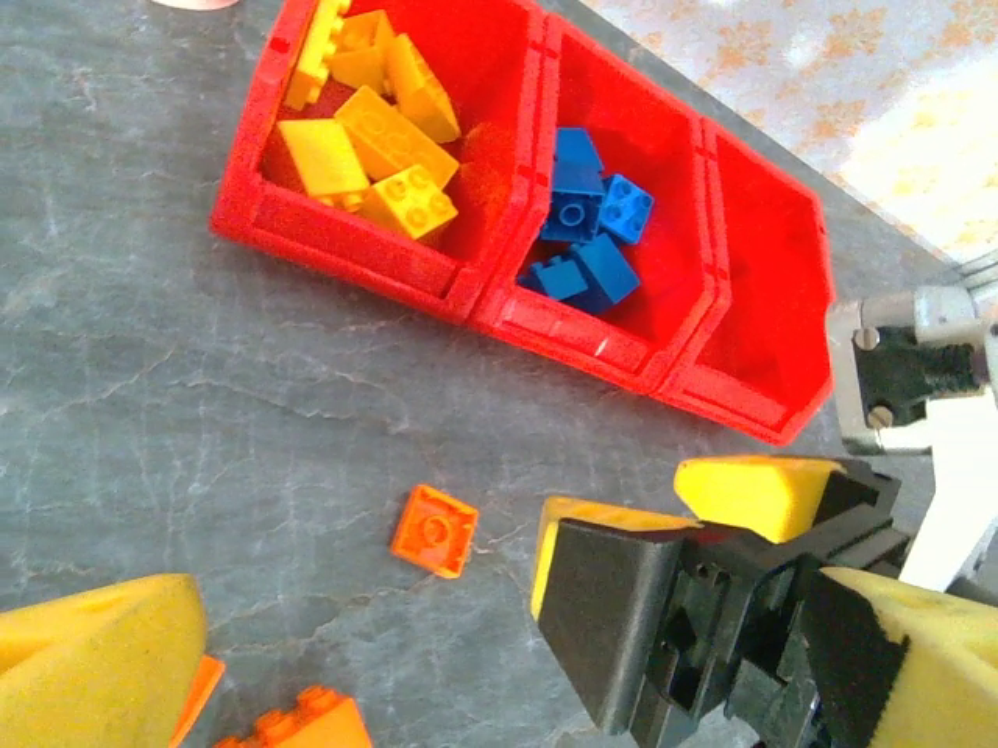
Prompt: In the camera's view, would moving the gripper a little to the left bring it sideways nearer to the blue legos at pixel x=580, y=218?
Response: No.

Prompt: Hauling the blue legos at pixel x=580, y=218 over to the yellow legos at pixel x=376, y=148, which side of the blue legos at pixel x=580, y=218 is the leading side, left or right?
Response: Left.

